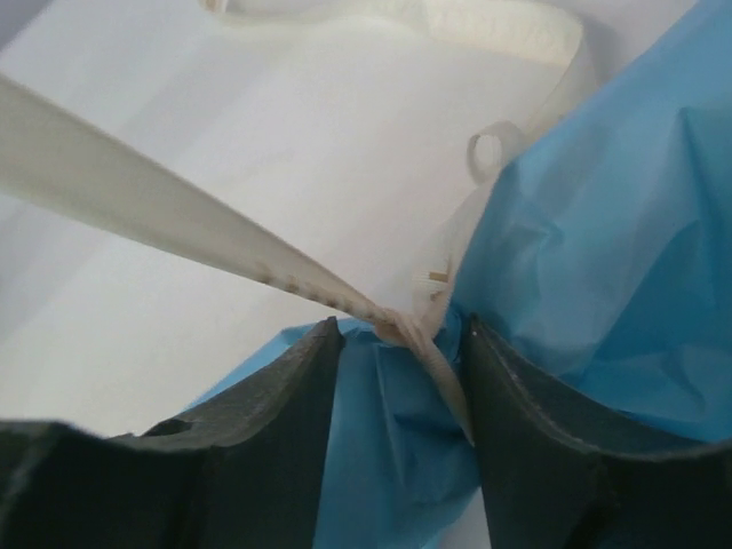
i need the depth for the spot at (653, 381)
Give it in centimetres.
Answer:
14.9 centimetres.
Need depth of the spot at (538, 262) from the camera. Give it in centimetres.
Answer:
14.1 centimetres.
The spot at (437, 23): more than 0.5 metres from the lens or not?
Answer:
No.
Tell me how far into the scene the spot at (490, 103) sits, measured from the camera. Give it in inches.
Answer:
9.1 inches.
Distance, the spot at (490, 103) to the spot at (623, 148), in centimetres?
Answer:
10.5 centimetres.
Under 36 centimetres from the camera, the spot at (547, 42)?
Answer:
Yes.
